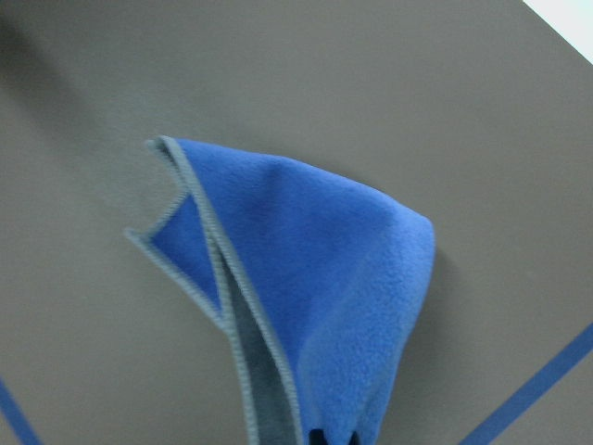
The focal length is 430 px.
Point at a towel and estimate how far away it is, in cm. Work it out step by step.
Position in the image: (299, 259)
Endpoints: (243, 402), (300, 161)
Size in the image = sqrt((300 - 243)^2 + (402 - 161)^2) = 248 px
Real size ≈ 13.5 cm
Distance = focal length * real size / size in the image = 430 * 13.5 / 248 = 23.4 cm
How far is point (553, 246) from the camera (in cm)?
24.6
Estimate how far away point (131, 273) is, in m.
0.257
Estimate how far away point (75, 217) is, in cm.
26.6
